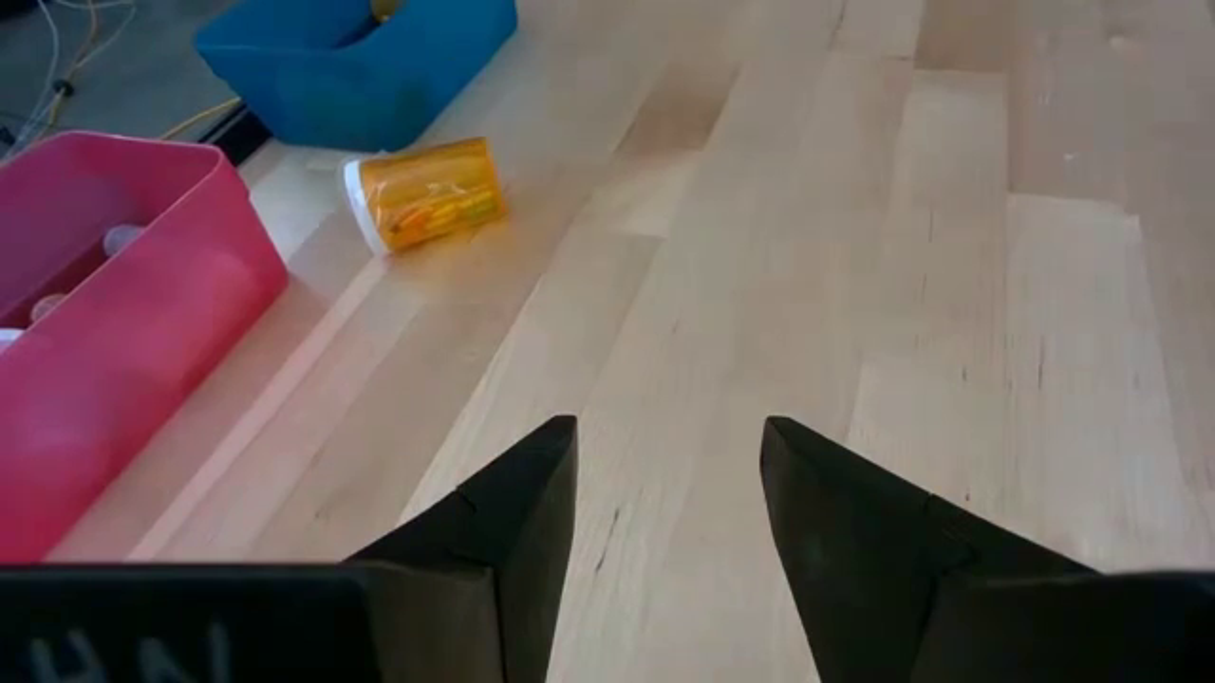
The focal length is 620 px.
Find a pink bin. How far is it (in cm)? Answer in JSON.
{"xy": [103, 367], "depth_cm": 23.3}
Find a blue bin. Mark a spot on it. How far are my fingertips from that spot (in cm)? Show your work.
Where the fingertips would meet: pixel (669, 457), depth ≈ 11.0 cm
Blue bin: pixel (344, 78), depth ≈ 33.3 cm
Forward = object depth - fingertip depth = 33.3 - 11.0 = 22.3 cm
Right of the fingertips ≈ -15.7 cm
Down from the fingertips ≈ -16.7 cm
Distance = √(forward² + right² + down²) = √(22.3² + (-15.7)² + (-16.7)²) = 32.0 cm
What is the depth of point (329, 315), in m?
0.293
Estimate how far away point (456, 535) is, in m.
0.065
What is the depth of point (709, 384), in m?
0.237
